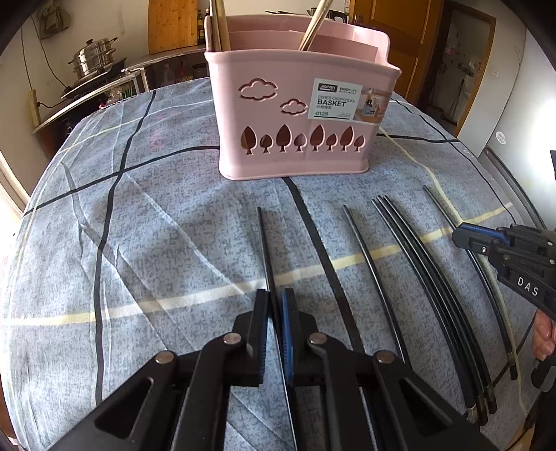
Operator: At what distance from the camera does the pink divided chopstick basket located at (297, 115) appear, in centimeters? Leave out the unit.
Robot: 14.8
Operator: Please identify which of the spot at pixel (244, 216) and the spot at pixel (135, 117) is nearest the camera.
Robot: spot at pixel (244, 216)
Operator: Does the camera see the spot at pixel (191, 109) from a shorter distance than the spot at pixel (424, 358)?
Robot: no
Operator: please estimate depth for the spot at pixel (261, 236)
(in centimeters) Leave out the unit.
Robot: 14.7
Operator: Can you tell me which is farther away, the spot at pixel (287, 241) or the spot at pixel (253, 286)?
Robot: spot at pixel (287, 241)
